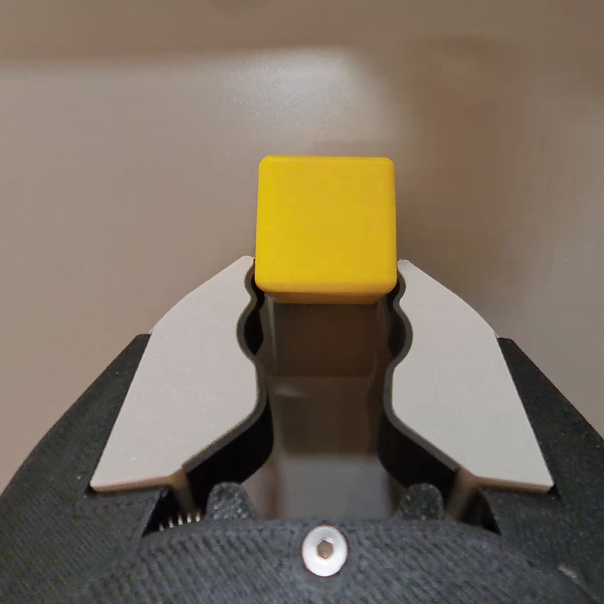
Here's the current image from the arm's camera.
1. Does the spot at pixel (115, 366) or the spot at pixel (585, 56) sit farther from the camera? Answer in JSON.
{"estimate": "spot at pixel (585, 56)"}
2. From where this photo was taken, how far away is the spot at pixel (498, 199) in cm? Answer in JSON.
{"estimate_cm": 15.3}
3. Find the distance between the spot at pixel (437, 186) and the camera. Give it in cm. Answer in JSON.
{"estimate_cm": 15.5}
